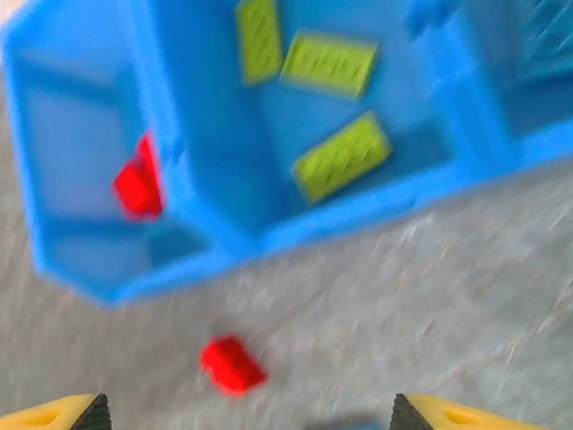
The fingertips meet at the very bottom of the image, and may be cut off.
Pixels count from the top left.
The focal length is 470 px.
Prompt: Compared with the jaws, is the lime-green plastic brick at pixel (357, 148) on the left or the right?
[A] right
[B] left
Response: A

Prompt: If the end effector travels 10 cm straight along where it's pointed, does it stop short of the lime-green plastic brick at pixel (357, 148)?
[A] No
[B] Yes
Response: B

